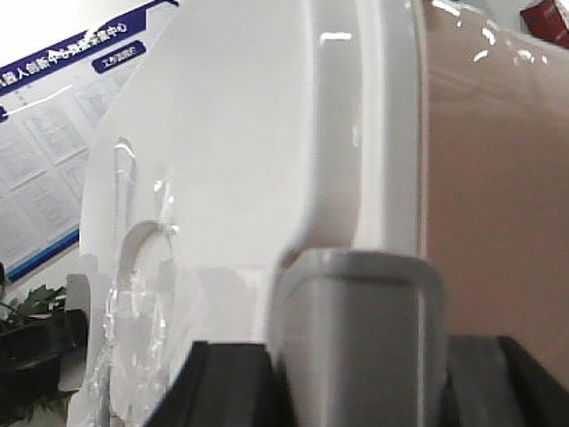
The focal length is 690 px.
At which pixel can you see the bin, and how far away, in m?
(566, 241), 0.174 m

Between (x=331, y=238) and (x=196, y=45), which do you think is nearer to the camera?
(x=331, y=238)

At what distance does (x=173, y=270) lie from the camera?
208 millimetres

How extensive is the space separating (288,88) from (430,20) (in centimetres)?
4.6

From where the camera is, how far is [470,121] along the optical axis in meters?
0.16

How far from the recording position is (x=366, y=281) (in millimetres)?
97

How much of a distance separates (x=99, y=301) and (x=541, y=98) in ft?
0.69

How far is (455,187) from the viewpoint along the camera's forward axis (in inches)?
5.95

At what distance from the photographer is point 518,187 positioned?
0.16 metres

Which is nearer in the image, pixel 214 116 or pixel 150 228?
pixel 214 116

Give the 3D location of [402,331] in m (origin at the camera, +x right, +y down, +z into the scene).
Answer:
(0.016, 0.016, 0.096)

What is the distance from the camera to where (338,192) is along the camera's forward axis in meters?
0.11

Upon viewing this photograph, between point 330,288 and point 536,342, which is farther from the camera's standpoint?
point 536,342

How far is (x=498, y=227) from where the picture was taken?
158 millimetres

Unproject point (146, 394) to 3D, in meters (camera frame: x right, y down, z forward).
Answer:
(-0.043, 0.057, 0.224)

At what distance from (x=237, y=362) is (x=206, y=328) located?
0.07 metres

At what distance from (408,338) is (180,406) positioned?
1.26 inches

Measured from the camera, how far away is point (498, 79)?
17.1 cm
